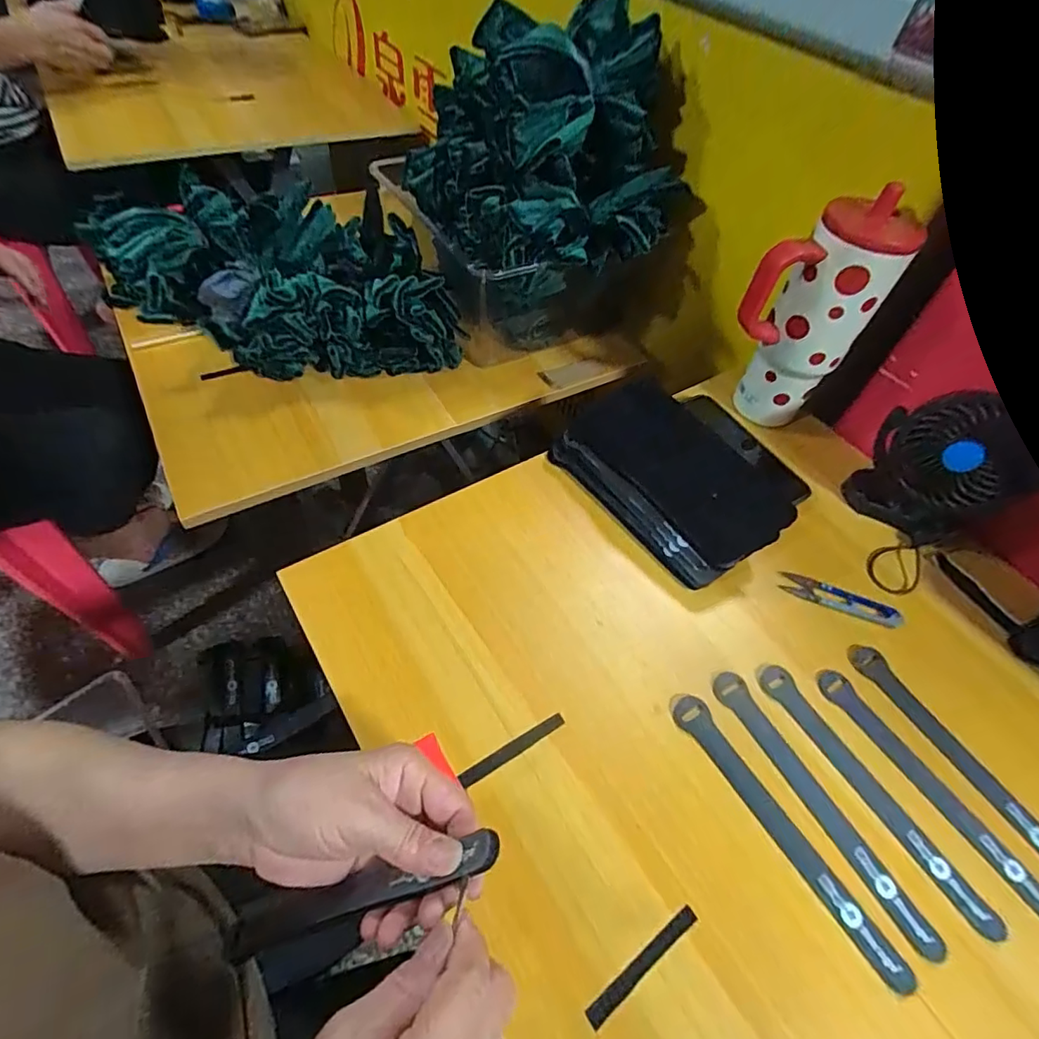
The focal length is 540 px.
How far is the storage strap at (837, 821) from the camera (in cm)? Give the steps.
Opposite edges: (719, 675), (943, 960)
Physical size ≈ 25.2 cm
Apparent size = sqrt((943 - 719)^2 + (960 - 675)^2) = 362 px
Distance = focal length * physical size / apparent size = 540 * 25.2 / 362 = 37.6 cm
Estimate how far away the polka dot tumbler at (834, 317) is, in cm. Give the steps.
Opposite edges: (898, 182), (736, 412)
Physical size ≈ 27.7 cm
Apparent size = sqrt((898 - 736)^2 + (412 - 182)^2) = 281 px
Distance = focal length * physical size / apparent size = 540 * 27.7 / 281 = 53.2 cm
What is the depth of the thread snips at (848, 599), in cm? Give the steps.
Opposite edges: (783, 579), (903, 622)
Physical size ≈ 11.1 cm
Apparent size = sqrt((903 - 783)^2 + (622 - 579)^2) = 127 px
Distance = focal length * physical size / apparent size = 540 * 11.1 / 127 = 47.2 cm
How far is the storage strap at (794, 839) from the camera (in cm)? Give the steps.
Opposite edges: (677, 697), (909, 994)
Physical size ≈ 25.2 cm
Apparent size = sqrt((909 - 677)^2 + (994 - 697)^2) = 377 px
Distance = focal length * physical size / apparent size = 540 * 25.2 / 377 = 36.1 cm
